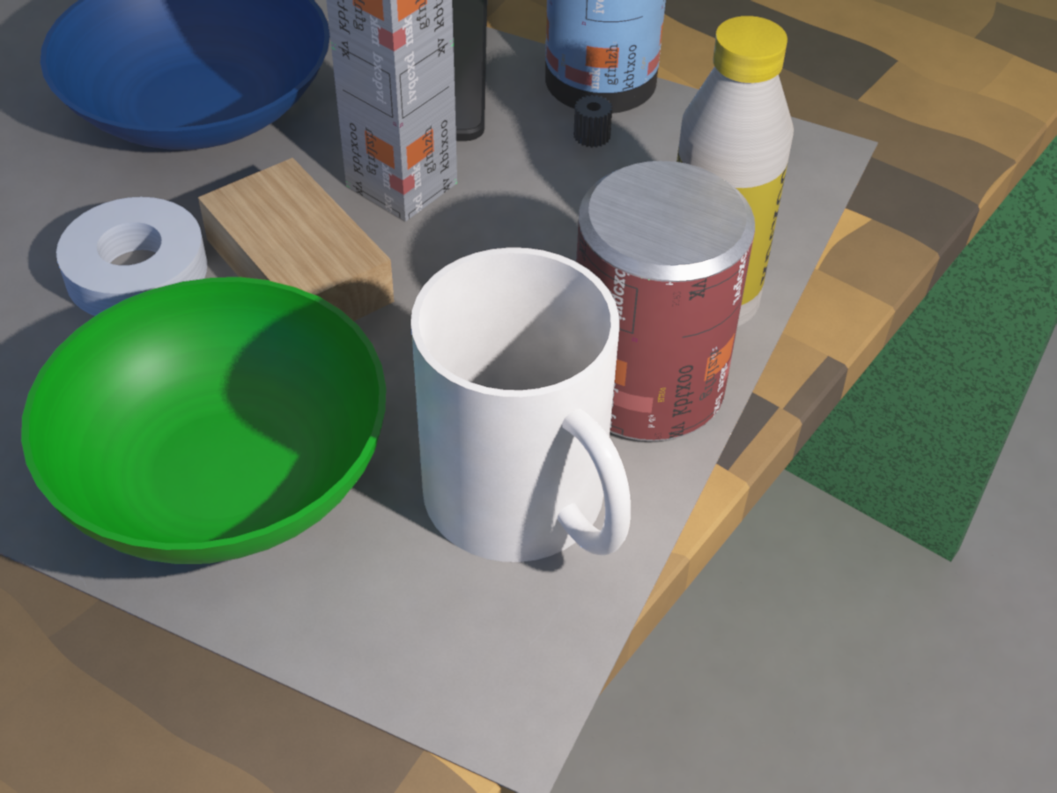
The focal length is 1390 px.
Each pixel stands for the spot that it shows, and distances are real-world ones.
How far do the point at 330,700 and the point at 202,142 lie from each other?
1.079 ft

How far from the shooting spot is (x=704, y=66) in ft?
2.75

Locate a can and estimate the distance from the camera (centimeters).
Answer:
(668,290), 56.5 centimeters

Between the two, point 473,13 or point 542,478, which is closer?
point 542,478

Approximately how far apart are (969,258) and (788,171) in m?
0.51

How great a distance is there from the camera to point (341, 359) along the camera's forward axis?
635mm

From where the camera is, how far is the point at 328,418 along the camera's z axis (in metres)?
0.63

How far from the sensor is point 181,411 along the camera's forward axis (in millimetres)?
644

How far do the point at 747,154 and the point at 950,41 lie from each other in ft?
1.05

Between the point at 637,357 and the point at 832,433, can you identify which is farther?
the point at 832,433

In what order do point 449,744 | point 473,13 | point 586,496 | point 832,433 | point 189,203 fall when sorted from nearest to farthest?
point 449,744 < point 586,496 < point 189,203 < point 473,13 < point 832,433

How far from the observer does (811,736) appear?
1339mm

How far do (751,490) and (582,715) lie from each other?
144 mm

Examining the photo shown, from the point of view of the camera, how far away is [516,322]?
598mm

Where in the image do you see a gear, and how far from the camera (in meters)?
(593,121), 0.768 meters

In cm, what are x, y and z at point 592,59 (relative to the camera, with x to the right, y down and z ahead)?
(3.6, -18.8, 77.6)

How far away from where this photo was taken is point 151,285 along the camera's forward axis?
678 millimetres

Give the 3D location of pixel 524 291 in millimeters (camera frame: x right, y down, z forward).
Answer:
(-2, -44, 583)

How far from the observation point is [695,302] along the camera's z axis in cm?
57.2
